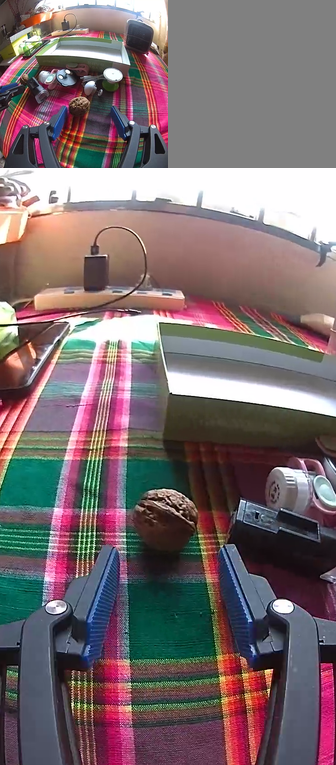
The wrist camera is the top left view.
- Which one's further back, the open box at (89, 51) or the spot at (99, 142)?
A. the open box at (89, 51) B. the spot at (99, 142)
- A
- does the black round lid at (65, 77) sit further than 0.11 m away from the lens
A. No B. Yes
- B
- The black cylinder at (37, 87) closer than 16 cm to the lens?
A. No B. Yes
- B
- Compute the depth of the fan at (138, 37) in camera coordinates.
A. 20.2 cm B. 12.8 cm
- A
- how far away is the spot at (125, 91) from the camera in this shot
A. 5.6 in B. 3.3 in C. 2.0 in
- A
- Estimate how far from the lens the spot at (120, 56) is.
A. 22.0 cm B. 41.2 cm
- A
